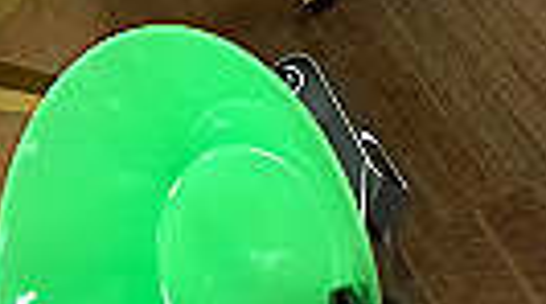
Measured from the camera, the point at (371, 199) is 588 millimeters away.
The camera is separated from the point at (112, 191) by 201 millimeters.
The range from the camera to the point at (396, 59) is 835 millimeters.
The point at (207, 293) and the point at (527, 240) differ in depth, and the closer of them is the point at (207, 293).
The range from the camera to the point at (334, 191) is 142 millimeters.
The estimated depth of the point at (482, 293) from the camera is 754 millimeters.
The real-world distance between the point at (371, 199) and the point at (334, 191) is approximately 470 millimeters.
